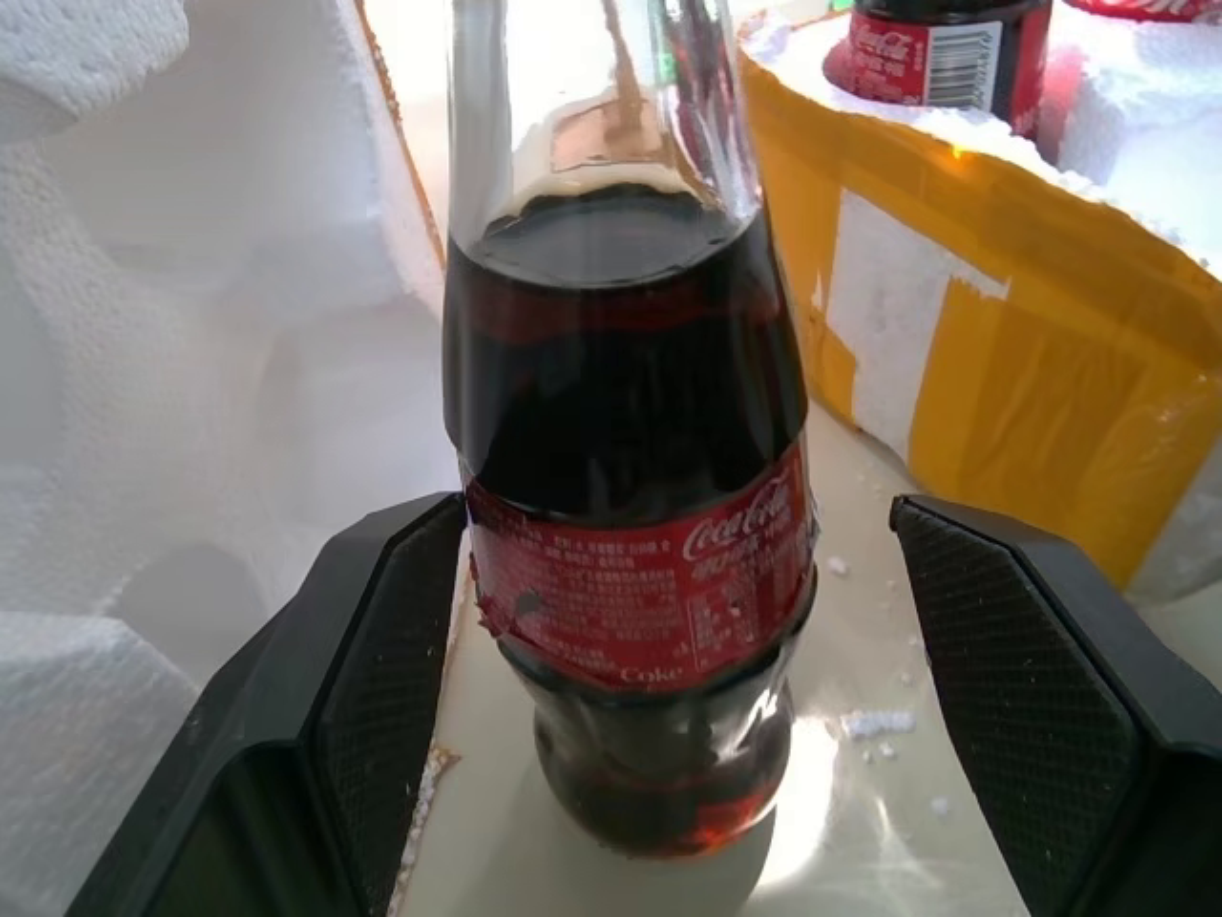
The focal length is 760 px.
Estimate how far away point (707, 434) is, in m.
0.089
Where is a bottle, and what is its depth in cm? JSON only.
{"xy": [625, 396], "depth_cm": 8.6}
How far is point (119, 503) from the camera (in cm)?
10.7
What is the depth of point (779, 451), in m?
0.097
